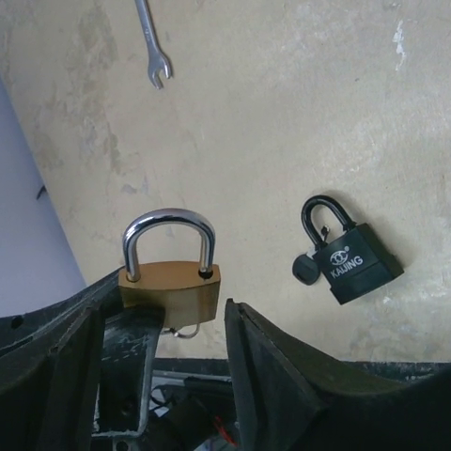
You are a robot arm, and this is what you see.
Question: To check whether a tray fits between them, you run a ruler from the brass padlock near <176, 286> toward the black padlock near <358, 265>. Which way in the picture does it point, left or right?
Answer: right

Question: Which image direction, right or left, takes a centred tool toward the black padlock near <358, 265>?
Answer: right

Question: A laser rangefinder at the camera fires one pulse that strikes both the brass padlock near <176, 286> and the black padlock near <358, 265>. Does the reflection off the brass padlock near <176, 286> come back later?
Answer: no

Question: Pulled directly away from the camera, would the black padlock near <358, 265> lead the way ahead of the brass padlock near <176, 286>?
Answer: yes

